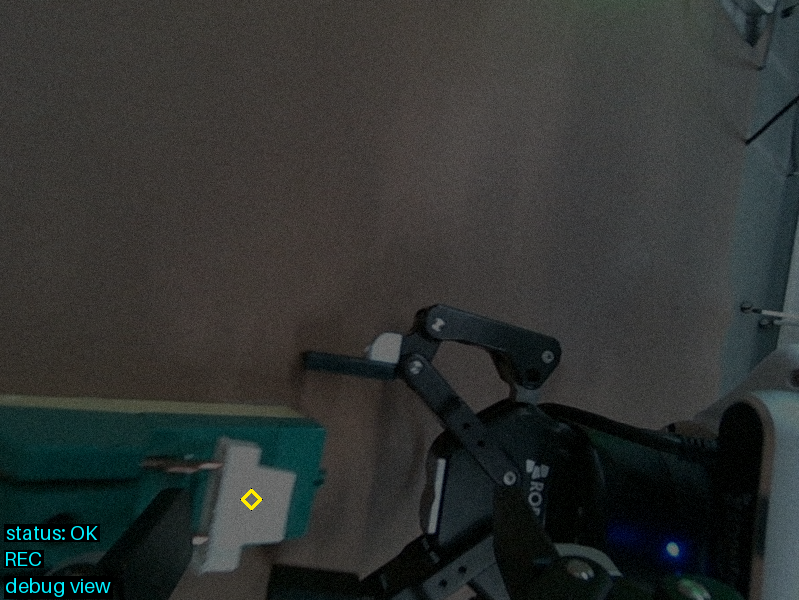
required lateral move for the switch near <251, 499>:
Left.
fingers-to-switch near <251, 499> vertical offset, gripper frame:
0.1 centimeters down.
